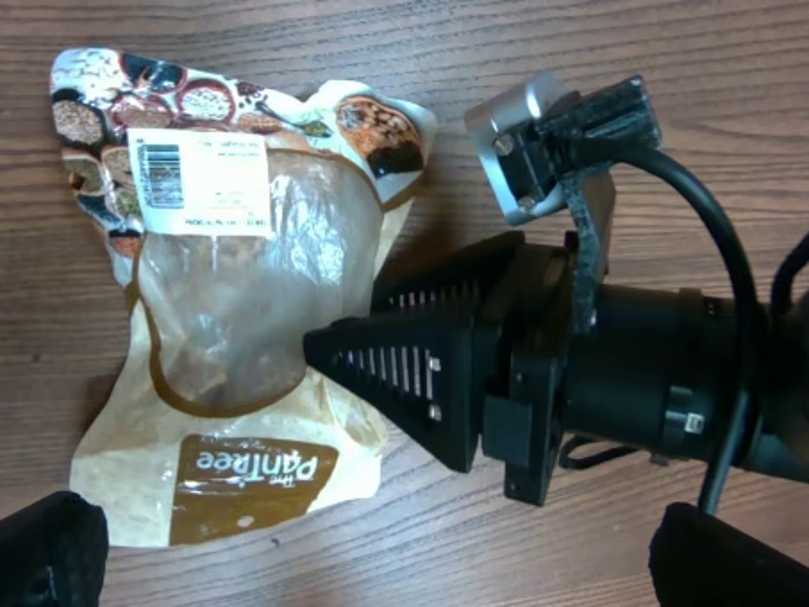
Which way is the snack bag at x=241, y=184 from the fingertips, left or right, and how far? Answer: 49 mm to the left.
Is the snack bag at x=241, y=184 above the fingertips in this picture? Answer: Yes.
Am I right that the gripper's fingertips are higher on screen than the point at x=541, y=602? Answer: Yes.
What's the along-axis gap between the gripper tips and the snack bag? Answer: 147 mm.
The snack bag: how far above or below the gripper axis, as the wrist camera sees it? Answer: 23 mm up.
